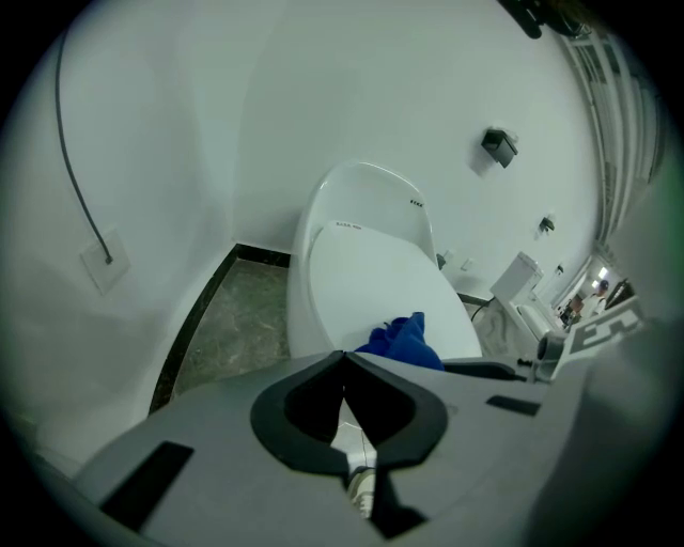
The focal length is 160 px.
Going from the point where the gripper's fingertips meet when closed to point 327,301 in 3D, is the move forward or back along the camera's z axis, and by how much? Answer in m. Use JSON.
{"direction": "forward", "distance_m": 0.108}

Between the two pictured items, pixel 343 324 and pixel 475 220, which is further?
pixel 475 220

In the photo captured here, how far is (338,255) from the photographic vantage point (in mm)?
297

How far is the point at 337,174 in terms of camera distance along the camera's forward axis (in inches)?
14.58

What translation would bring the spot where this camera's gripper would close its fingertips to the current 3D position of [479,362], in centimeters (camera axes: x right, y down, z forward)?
(12.8, 3.5, 0.9)

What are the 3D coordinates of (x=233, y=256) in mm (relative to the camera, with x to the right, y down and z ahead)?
(-560, -85, 749)

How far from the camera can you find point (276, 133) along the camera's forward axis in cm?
48.9

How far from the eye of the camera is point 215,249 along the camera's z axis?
59.6cm

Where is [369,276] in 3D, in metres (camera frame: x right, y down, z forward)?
(0.050, 0.005, 0.287)

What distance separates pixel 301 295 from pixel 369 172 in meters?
0.37

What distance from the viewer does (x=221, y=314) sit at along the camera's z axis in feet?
1.79

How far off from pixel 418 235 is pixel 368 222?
185 millimetres

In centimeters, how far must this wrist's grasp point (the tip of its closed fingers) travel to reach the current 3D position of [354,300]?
12.7

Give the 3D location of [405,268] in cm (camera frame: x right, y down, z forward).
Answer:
(14.5, -1.0, 35.1)

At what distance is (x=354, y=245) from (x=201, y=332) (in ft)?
2.00

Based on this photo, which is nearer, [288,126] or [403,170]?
[288,126]

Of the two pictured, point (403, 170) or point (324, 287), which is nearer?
point (324, 287)

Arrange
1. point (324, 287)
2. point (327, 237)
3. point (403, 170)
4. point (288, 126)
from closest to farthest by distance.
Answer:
point (324, 287)
point (327, 237)
point (288, 126)
point (403, 170)

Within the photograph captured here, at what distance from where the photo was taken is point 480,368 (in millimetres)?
114

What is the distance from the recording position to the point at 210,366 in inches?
15.58

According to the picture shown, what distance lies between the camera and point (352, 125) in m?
0.50

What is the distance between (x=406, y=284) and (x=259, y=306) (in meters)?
0.60

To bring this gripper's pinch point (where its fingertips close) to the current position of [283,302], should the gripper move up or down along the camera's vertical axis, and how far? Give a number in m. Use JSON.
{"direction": "down", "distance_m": 0.082}

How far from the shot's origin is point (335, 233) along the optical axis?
34.9 centimetres

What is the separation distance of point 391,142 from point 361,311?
706 millimetres

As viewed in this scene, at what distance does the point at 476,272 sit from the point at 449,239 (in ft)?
1.73

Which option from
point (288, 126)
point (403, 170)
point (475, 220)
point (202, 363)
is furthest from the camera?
point (475, 220)
